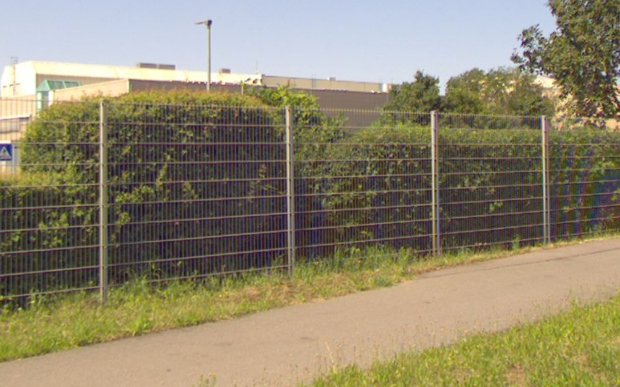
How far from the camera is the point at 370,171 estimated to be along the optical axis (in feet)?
34.3

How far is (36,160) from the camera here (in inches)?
345

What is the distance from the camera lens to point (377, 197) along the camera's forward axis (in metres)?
11.0

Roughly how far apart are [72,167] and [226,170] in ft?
6.41

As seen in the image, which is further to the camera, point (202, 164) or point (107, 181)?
point (202, 164)

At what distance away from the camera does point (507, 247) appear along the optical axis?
1260cm

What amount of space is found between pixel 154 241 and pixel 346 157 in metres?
3.05

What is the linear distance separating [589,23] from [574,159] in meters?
4.31

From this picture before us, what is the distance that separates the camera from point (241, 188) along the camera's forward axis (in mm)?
10082

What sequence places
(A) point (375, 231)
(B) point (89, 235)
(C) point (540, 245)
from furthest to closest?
(C) point (540, 245) > (A) point (375, 231) > (B) point (89, 235)

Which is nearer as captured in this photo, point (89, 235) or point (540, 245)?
point (89, 235)

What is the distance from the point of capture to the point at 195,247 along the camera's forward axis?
945 centimetres

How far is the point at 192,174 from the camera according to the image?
928cm

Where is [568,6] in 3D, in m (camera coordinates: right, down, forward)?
(5.53, -3.88, 17.32)

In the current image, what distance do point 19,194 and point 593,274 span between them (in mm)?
6504

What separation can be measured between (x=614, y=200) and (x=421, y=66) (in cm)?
3985

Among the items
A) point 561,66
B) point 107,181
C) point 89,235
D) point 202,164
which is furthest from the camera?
point 561,66

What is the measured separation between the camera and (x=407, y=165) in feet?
37.4

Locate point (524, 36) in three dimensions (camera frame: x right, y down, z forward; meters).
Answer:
(4.91, -3.50, 18.57)

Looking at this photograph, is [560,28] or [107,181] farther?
[560,28]

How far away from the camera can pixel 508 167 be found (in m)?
12.7

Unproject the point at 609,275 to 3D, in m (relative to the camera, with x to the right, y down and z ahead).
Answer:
(3.41, 0.88, 9.49)

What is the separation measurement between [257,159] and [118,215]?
1.96 meters
